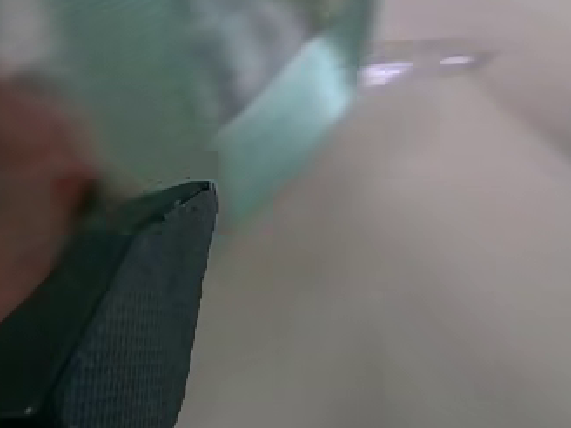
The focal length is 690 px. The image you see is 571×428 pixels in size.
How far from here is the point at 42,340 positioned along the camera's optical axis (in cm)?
6.6

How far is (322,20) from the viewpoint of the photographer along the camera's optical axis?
0.230 metres

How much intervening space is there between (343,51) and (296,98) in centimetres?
3.4

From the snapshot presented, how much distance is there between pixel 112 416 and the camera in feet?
0.232

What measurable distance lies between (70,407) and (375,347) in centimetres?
15.2

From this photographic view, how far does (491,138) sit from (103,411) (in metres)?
0.293

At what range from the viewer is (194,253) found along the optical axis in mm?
97

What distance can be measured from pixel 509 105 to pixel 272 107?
20.5 centimetres

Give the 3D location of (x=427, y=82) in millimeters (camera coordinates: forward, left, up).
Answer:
(375, -79, 73)

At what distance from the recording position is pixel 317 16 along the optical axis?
0.228m

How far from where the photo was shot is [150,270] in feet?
0.265

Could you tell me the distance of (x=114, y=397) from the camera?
71mm

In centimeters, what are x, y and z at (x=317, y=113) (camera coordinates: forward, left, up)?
(22.3, -1.1, 3.2)

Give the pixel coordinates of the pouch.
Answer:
(89, 30)

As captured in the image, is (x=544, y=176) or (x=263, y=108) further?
(x=544, y=176)

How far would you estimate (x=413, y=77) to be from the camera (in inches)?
14.92
